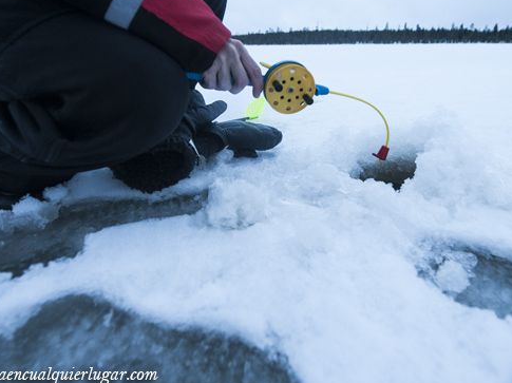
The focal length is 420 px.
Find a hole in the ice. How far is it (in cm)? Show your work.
Location: (389, 171)
Edge pixels: (354, 176), (415, 170)
Span in the image = sqrt((415 - 354)^2 + (176 - 170)^2) = 61 px
Physical span: about 13.3 cm
Distance from the camera = focal length * physical span / span in the image = 420 * 13.3 / 61 = 91.6 cm
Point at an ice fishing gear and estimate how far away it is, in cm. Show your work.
Location: (297, 93)
Edge pixels: (187, 74), (387, 125)
Span in the image = sqrt((387 - 187)^2 + (125 - 74)^2) = 206 px
Physical span: about 39.3 cm
Distance from the camera = focal length * physical span / span in the image = 420 * 39.3 / 206 = 80.1 cm
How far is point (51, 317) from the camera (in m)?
0.519
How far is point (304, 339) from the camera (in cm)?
48.1
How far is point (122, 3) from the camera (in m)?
0.599
